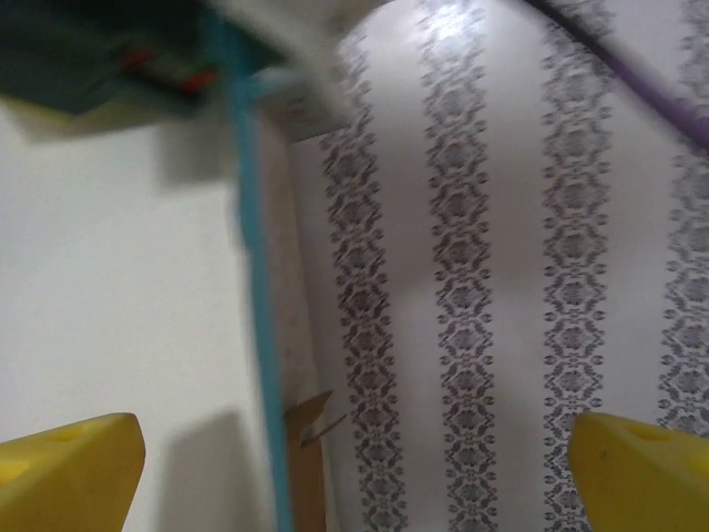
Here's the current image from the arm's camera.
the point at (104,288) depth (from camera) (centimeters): 25.3
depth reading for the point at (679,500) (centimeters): 6.5
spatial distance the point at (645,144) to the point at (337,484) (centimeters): 62.1
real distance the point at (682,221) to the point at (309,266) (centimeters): 45.0
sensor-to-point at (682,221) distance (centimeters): 49.1
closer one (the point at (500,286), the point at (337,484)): point at (500,286)
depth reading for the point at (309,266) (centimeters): 59.5
